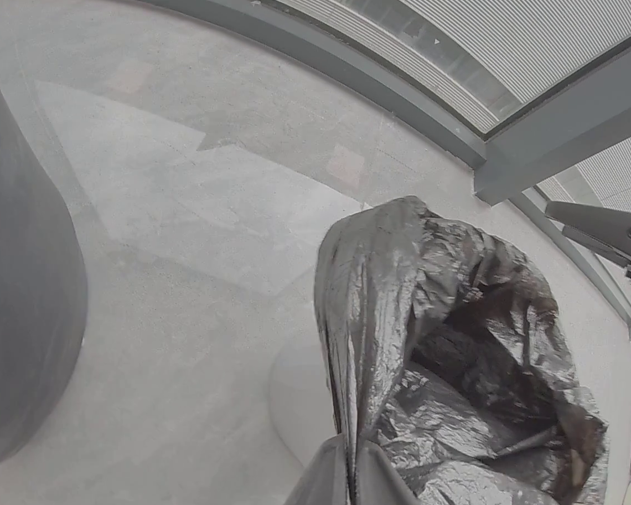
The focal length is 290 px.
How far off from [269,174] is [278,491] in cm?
40.9

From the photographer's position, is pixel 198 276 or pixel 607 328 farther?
pixel 607 328

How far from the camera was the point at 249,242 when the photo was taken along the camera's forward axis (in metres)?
0.358

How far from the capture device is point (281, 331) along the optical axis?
13.29 inches

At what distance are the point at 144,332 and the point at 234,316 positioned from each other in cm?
10.3

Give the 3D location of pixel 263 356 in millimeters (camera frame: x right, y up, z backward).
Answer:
(-63, -120, -319)

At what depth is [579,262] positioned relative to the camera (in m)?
0.793

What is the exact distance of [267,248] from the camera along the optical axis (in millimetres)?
365

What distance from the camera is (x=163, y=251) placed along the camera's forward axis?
31.6 centimetres

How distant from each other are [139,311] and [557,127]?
72.2cm

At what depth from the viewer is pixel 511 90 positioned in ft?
1.711

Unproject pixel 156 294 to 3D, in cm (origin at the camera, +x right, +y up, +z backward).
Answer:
(-17.8, -4.3, -29.8)

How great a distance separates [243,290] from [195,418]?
15.5cm

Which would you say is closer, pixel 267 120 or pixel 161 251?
pixel 161 251

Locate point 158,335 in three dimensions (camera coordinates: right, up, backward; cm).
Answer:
(-17.3, -8.6, -28.5)

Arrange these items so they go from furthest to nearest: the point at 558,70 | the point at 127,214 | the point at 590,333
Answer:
the point at 590,333 > the point at 558,70 > the point at 127,214

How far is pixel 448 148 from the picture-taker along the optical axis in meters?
0.604

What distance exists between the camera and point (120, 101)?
0.347m

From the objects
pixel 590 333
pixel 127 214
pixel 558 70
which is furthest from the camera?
pixel 590 333

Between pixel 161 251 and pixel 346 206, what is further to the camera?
pixel 346 206

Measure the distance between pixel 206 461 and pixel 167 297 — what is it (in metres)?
0.186

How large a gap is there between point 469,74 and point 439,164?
228mm

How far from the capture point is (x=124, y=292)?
0.286 m
